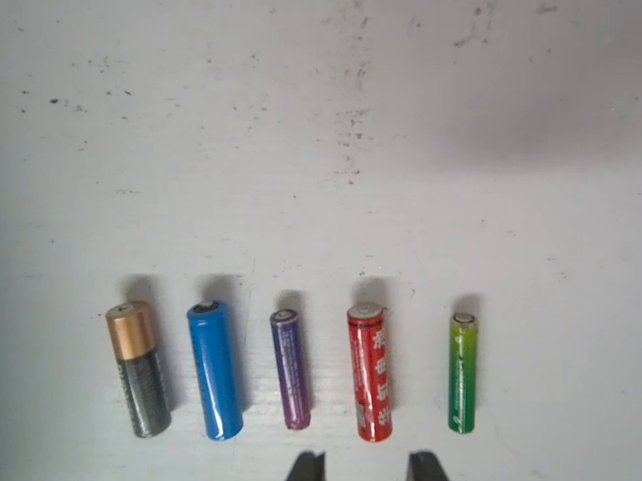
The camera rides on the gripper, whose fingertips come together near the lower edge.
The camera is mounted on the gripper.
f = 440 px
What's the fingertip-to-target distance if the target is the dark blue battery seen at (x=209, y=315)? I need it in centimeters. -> approximately 8.2 cm
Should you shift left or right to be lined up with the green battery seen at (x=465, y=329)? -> right
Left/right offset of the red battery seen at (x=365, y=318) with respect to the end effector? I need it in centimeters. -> 0.3 cm right
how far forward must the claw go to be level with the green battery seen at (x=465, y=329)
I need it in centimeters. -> approximately 6.3 cm
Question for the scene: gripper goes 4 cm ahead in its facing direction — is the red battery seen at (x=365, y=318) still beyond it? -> yes
